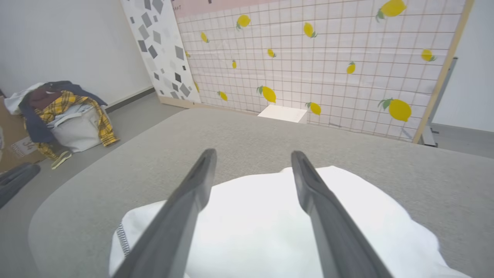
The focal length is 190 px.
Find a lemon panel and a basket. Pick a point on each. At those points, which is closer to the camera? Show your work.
Lemon panel: pixel (328, 58), depth ≈ 78.8 cm
Basket: pixel (75, 135), depth ≈ 119.2 cm
Comparison: 78.8 < 119.2
Answer: lemon panel
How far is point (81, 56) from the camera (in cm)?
147.8
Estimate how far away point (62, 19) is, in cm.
131.9
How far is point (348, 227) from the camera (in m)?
0.063
